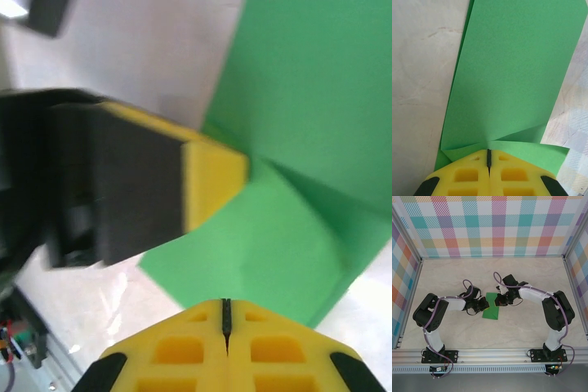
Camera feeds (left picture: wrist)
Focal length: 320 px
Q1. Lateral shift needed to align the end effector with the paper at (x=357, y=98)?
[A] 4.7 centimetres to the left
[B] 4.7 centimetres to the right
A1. [B] 4.7 centimetres to the right

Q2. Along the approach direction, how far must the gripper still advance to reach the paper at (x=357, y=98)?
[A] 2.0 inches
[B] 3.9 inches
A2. [A] 2.0 inches

